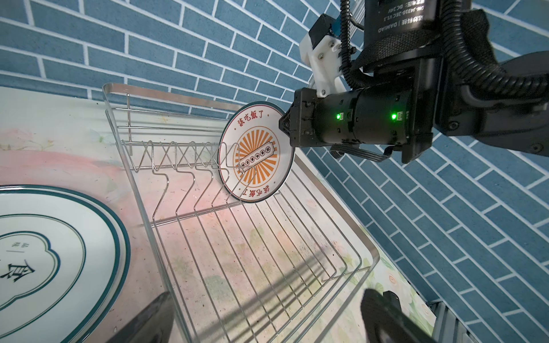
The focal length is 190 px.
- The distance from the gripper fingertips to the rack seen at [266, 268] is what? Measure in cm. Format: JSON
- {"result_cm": 25.9}
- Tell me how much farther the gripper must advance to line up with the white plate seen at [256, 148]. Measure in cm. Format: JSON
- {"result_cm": 31.1}
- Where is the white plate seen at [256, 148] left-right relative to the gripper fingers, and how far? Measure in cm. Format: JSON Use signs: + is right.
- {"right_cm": -1.7}
